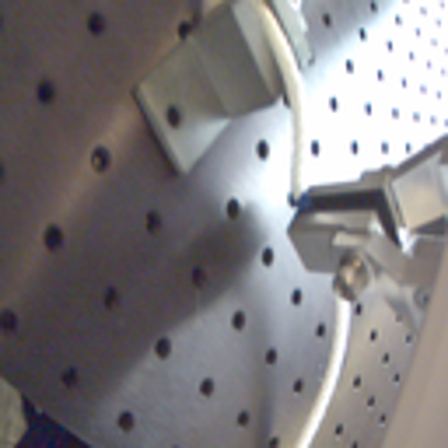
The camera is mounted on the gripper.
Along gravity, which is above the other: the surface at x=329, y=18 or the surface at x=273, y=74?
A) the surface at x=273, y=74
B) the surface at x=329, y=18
A) the surface at x=273, y=74
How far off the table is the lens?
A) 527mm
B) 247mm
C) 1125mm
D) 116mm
D) 116mm
